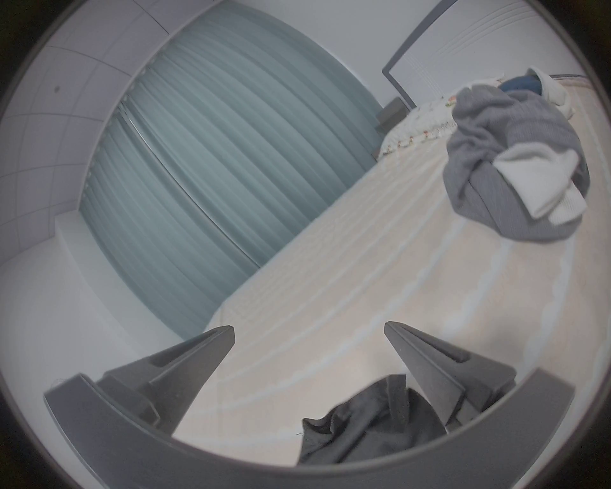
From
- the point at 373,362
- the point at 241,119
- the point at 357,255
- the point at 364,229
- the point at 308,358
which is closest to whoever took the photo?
the point at 373,362

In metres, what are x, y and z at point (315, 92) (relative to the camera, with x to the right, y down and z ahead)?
(0.084, -1.207, 1.018)

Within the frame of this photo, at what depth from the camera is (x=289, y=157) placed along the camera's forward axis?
1.167 m

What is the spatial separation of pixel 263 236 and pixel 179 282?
1.114m

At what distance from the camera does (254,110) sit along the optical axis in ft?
3.380

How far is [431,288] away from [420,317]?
3.8cm

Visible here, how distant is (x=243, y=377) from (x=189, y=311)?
1.862 m

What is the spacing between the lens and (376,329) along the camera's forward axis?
0.589ft

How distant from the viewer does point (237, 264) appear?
4.664 ft

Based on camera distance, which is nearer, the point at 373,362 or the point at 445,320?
the point at 445,320

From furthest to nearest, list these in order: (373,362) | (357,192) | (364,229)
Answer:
1. (357,192)
2. (364,229)
3. (373,362)

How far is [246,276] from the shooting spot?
1.460 meters

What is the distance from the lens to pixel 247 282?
102.7 cm

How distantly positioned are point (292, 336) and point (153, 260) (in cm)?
195.0

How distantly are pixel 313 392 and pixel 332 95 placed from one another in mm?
1645

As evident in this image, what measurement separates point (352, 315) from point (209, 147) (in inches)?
59.16

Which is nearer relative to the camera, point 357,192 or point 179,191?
point 357,192

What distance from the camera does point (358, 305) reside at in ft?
0.767

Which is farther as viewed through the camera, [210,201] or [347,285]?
[210,201]

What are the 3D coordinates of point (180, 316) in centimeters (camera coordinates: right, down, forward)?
(-151.8, 86.4, 161.8)

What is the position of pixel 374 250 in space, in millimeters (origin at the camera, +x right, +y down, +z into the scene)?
(135, 10, 310)

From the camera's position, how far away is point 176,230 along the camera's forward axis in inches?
51.38

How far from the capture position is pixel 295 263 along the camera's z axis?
24.27 inches
